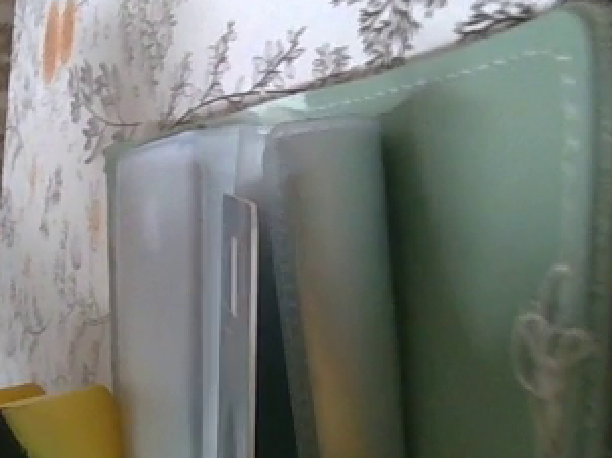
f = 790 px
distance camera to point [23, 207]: 41 cm
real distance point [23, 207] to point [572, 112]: 38 cm
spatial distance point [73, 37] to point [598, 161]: 27 cm
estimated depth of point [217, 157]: 14 cm
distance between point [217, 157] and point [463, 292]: 6 cm
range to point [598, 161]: 8 cm
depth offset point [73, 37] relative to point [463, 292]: 22 cm
